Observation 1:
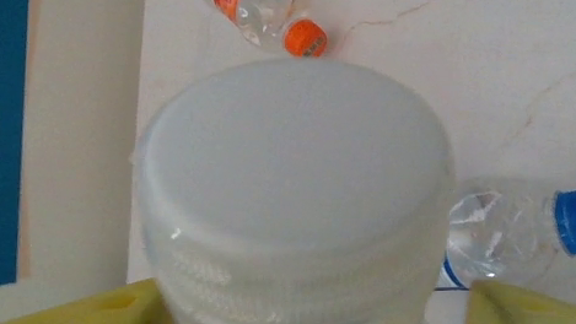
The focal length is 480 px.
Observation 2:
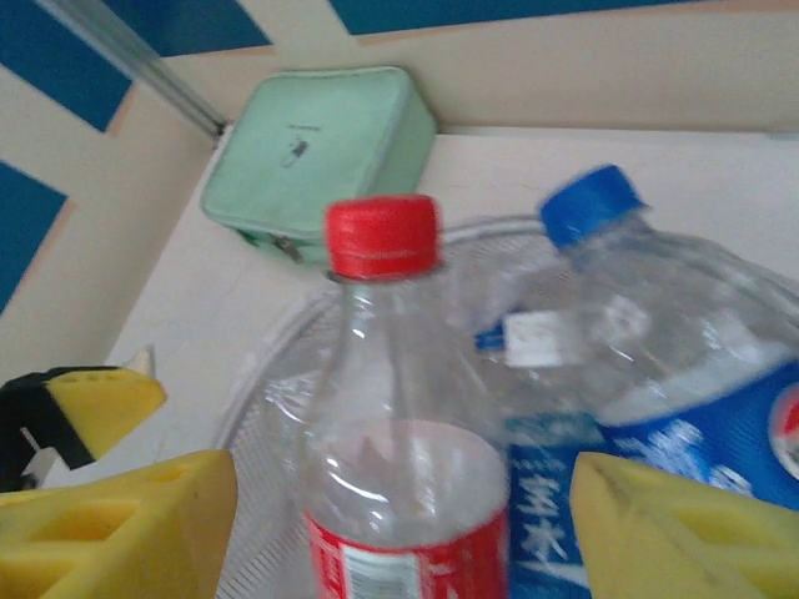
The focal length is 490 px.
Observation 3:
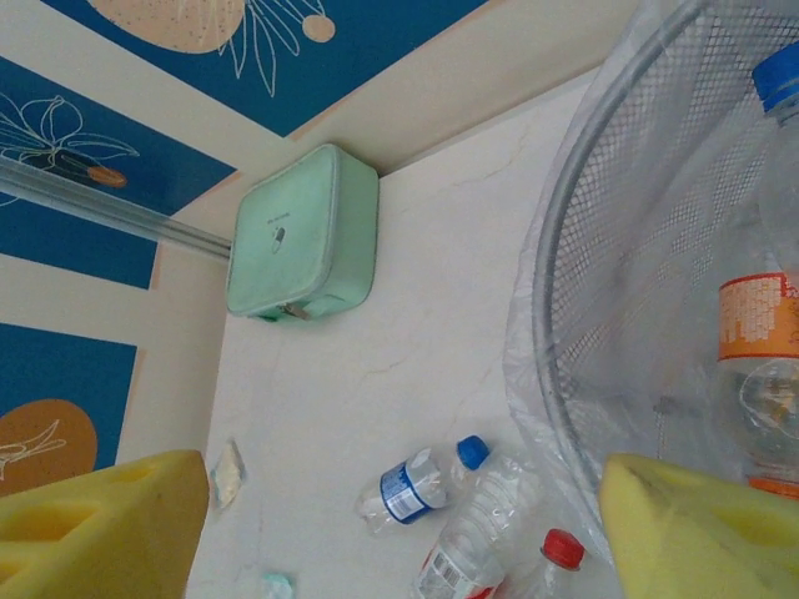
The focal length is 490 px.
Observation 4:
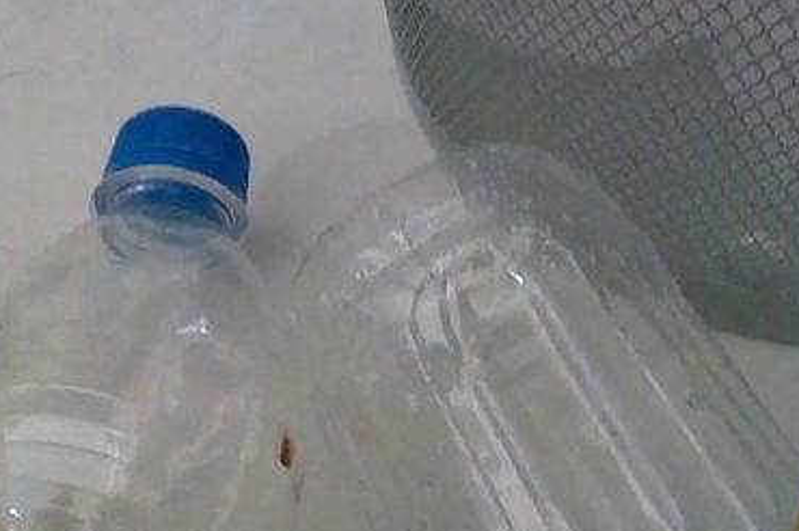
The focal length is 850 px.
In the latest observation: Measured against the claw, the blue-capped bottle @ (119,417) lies left.
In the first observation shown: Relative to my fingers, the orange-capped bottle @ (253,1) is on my left.
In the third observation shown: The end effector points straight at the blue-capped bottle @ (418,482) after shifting 0.017 metres to the right and 0.305 metres down.
